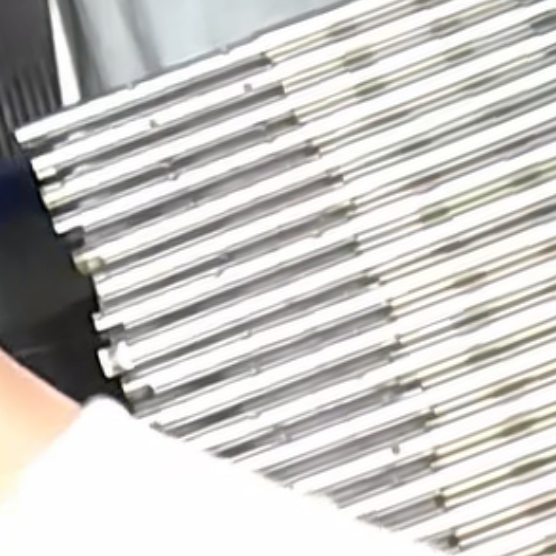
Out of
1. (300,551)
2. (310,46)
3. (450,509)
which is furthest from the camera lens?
(310,46)

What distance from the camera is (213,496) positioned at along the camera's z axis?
0.267 meters

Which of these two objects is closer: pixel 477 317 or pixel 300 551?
pixel 300 551

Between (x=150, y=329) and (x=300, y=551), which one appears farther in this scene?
(x=150, y=329)

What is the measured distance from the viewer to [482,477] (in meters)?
0.311

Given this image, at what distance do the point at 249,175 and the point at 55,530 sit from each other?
0.411ft

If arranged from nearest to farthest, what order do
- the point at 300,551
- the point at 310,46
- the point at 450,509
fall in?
the point at 300,551 → the point at 450,509 → the point at 310,46

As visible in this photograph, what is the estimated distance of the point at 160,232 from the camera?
13.02 inches

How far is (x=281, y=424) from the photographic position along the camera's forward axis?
1.036 feet

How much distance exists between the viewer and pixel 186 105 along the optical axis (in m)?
0.341

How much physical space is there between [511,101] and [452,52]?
2.2cm

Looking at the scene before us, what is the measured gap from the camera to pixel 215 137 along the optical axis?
339 mm

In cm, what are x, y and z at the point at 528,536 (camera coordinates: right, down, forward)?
(6.2, 6.4, 30.6)

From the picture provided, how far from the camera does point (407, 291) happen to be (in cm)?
32.6

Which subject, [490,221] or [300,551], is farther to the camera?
[490,221]

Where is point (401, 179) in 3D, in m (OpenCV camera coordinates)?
(0.034, -0.027, 0.335)

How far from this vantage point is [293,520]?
273mm

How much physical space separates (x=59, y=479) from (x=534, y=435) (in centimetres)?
12.7

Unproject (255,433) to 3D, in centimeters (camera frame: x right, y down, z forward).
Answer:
(-0.6, 4.0, 31.5)

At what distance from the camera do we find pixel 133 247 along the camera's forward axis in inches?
12.99

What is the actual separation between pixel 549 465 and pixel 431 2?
13.5cm

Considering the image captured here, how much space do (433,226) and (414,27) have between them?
6.1cm

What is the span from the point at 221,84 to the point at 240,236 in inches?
1.77
